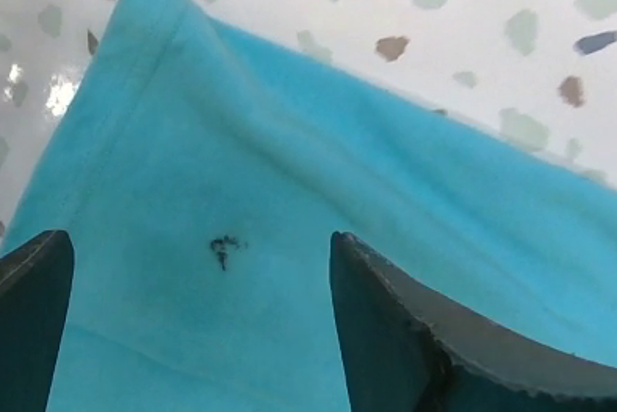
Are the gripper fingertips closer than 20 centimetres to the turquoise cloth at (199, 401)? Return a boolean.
true

